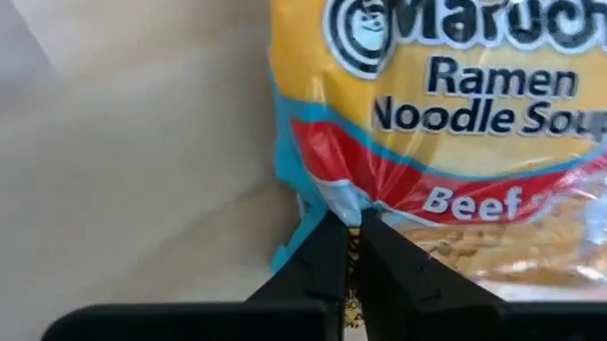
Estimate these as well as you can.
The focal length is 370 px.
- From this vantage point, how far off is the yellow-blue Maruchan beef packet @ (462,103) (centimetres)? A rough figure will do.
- 9 cm
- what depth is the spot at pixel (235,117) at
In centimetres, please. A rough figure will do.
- 9 cm
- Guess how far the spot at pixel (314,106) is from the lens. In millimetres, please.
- 89 mm
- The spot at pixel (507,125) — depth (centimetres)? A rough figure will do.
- 9 cm
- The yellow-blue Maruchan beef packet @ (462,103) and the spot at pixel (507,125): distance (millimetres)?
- 14 mm
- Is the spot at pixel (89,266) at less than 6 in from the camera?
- Yep
